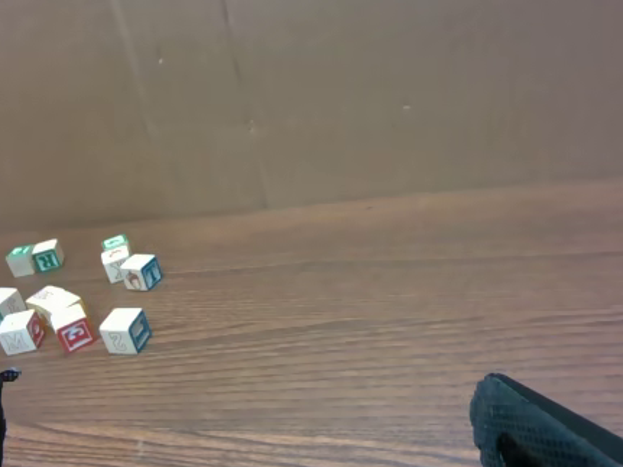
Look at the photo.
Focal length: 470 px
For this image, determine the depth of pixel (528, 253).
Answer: Approx. 46.2cm
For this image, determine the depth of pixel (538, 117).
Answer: Approx. 56.7cm
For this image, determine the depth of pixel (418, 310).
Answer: Approx. 41.2cm
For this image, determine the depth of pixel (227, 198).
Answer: Approx. 65.9cm
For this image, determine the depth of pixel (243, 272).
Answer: Approx. 50.7cm
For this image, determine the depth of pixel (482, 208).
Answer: Approx. 55.5cm
